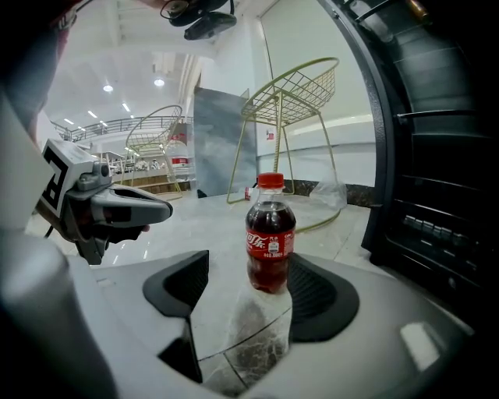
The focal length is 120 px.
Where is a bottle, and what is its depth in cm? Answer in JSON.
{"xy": [270, 222], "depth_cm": 11.4}
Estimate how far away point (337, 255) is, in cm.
18.4
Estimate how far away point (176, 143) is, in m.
1.130
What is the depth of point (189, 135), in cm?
88.9
